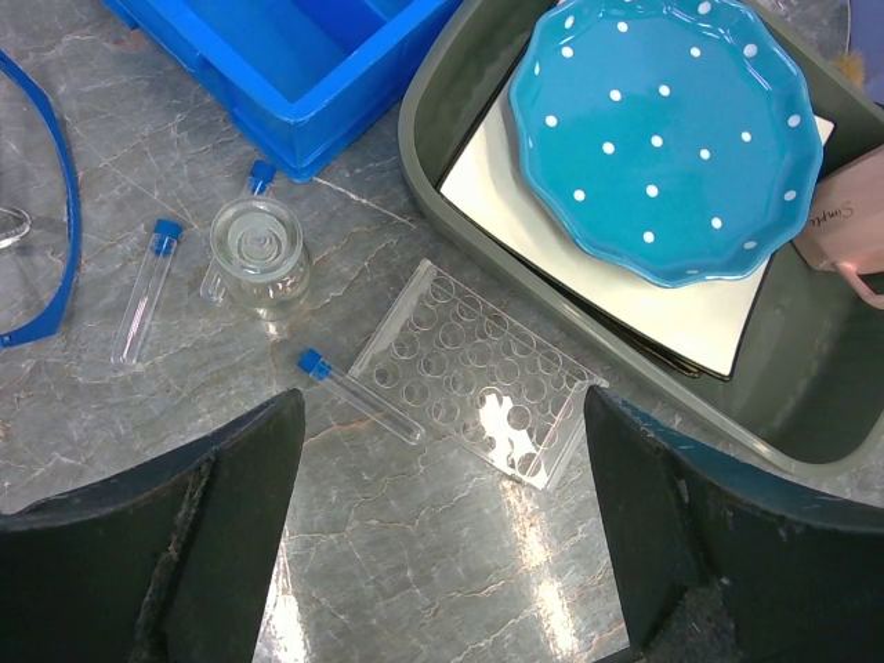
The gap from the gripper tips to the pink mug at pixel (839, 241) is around 34.6 cm.
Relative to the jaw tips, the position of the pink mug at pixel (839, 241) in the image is higher.
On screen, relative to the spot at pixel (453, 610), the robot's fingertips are higher.
